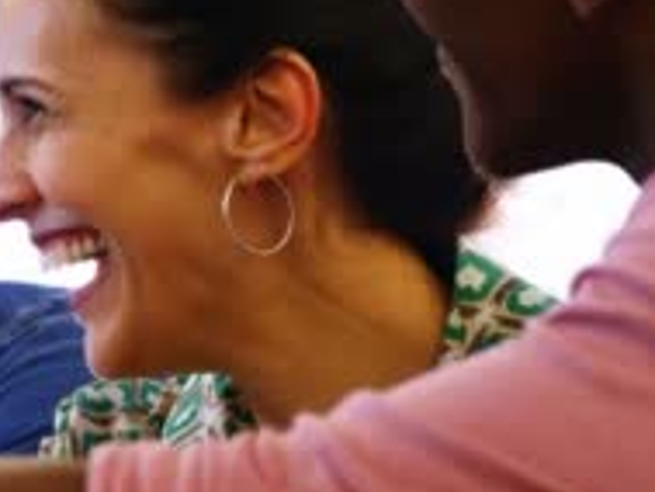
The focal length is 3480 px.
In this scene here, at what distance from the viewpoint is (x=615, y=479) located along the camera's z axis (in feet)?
3.15

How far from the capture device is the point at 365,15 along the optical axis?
193cm

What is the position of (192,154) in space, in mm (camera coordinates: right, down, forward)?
(-74, -51, 1917)

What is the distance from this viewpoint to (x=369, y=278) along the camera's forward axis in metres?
1.94

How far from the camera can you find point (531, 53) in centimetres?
113

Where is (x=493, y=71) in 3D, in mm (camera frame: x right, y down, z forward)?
(54, -57, 1131)

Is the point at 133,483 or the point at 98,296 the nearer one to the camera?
the point at 133,483

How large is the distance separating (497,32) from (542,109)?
30 millimetres

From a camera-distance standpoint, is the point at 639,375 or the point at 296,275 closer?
the point at 639,375

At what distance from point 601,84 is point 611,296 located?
15cm

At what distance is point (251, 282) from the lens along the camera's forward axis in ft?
6.30

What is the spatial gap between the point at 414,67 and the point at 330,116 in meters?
0.06

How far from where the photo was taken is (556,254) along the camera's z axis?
11.6 feet

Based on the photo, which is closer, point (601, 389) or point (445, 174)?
point (601, 389)

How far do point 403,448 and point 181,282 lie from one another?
94 centimetres

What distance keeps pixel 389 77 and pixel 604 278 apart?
0.96 m

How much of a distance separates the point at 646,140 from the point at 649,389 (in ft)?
0.58

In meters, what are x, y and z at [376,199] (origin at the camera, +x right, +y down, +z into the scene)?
(0.03, -0.03, 1.97)

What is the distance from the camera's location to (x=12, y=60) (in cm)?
194

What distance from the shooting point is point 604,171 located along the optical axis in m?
3.71

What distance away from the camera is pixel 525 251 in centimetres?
308
